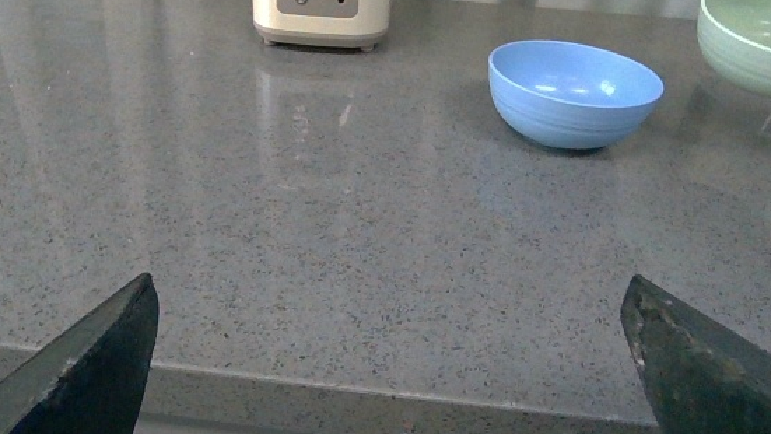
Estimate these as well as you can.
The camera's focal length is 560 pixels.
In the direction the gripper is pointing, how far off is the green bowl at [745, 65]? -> 31.9 cm
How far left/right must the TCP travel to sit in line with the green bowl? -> right: 29.7 cm
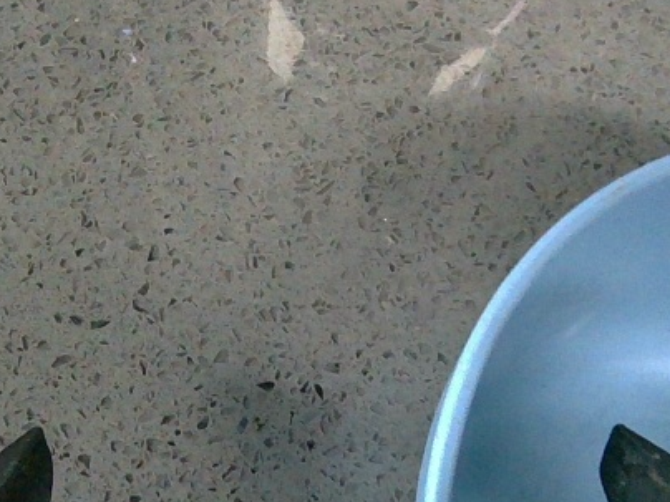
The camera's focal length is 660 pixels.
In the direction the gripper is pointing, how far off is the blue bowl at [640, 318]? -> 4.1 cm
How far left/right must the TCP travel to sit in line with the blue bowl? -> right: 7.1 cm
